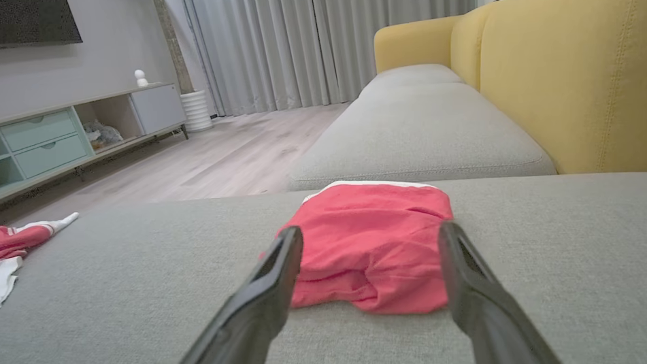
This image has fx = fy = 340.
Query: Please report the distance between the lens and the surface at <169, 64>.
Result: About 3.58 m
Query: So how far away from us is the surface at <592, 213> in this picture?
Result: About 0.31 m
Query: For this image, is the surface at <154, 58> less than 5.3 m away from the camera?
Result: Yes
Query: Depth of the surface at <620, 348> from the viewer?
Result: About 0.17 m
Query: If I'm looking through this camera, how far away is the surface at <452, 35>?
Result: About 2.50 m
